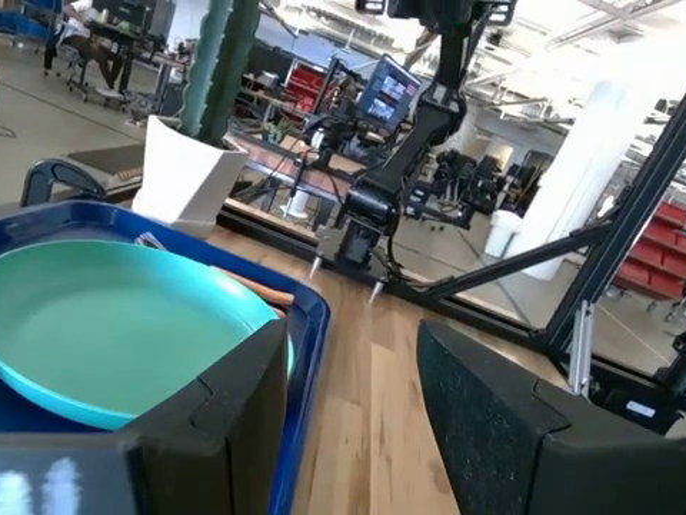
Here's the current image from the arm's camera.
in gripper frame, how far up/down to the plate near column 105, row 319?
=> Down by 13.0 cm.
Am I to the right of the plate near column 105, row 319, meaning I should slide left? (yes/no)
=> Yes.
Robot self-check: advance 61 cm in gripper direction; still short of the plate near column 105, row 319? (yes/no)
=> No.
